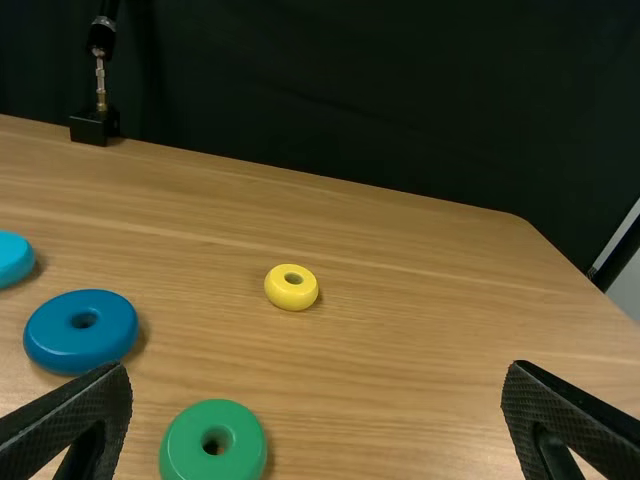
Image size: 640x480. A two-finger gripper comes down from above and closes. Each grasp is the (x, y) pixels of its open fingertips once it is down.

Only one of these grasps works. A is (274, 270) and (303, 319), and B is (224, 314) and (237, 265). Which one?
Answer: A

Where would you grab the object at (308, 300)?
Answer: [[252, 283], [326, 302]]

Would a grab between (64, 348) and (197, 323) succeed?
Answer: No

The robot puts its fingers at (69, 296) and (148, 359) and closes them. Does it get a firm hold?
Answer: Yes

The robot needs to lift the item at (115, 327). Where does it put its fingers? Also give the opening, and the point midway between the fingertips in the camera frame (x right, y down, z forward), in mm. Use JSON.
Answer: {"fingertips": [[4, 354], [152, 325]], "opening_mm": 88, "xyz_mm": [-156, 66, 263]}

